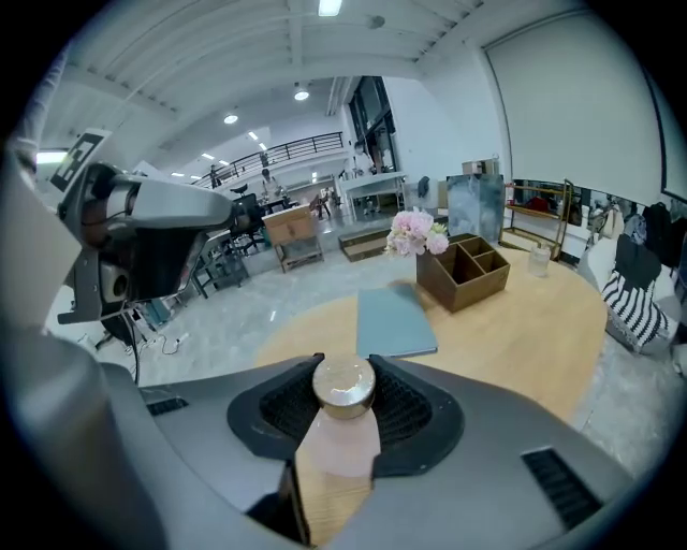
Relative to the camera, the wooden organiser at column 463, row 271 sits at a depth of 0.36 m.
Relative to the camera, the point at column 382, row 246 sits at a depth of 1.94 m.
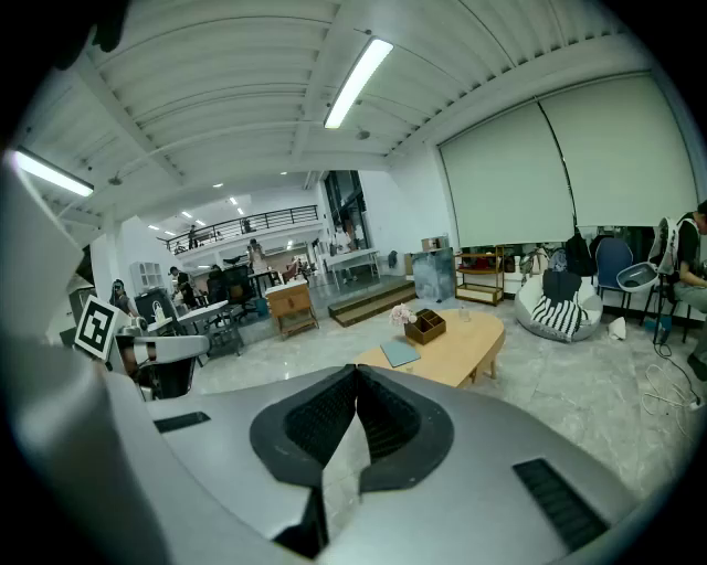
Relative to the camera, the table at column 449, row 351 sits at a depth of 0.73 m.
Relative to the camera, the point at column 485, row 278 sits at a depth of 2.12 m.
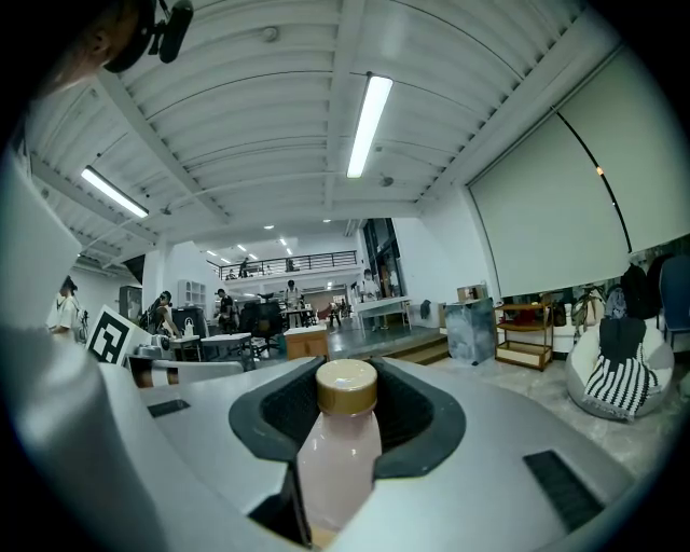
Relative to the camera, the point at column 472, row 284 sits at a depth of 2.17 m.
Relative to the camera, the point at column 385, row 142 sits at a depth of 1.71 m.
